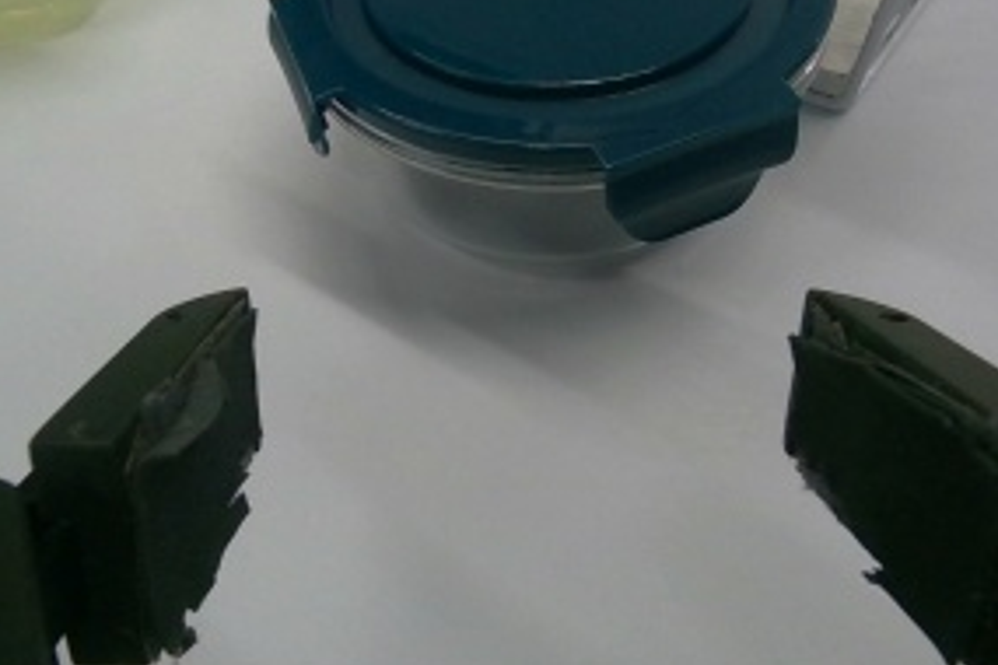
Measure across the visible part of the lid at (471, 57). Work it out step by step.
Physical span ≈ 13.1 cm
Edge pixels: (281, 57), (810, 57)
Span in pixels = 810 − 281 = 529 px
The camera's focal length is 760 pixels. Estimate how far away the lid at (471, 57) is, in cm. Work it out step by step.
Distance from the camera = focal length × physical span ÷ span in pixels = 760 × 13.1 ÷ 529 = 18.8 cm
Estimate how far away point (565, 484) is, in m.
0.196
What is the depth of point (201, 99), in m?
0.295
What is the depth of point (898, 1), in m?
0.231
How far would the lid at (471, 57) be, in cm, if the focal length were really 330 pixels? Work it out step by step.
Distance from the camera = focal length × physical span ÷ span in pixels = 330 × 13.1 ÷ 529 = 8.2 cm
